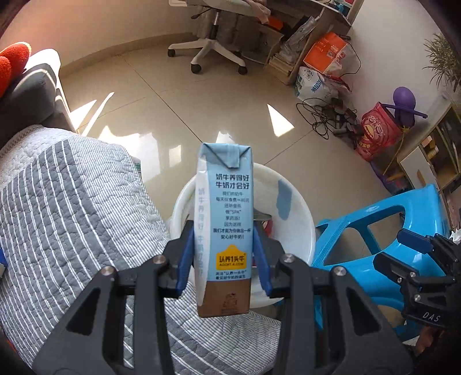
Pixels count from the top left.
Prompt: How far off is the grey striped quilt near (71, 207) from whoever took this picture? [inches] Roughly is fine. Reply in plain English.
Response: The camera sees the grey striped quilt near (71, 207) at a depth of 7 in.

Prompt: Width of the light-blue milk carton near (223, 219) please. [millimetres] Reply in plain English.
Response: Side to side, the width of the light-blue milk carton near (223, 219) is about 37 mm.

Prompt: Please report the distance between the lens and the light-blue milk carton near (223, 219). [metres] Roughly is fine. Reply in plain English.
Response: Seen from the camera, the light-blue milk carton near (223, 219) lies at a depth of 0.11 m.

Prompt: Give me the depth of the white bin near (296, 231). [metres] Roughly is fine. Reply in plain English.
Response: The white bin near (296, 231) sits 0.24 m from the camera.

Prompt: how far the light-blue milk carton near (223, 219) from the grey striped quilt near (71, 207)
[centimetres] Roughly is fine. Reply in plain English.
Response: Between the light-blue milk carton near (223, 219) and the grey striped quilt near (71, 207), the distance is 23 cm.

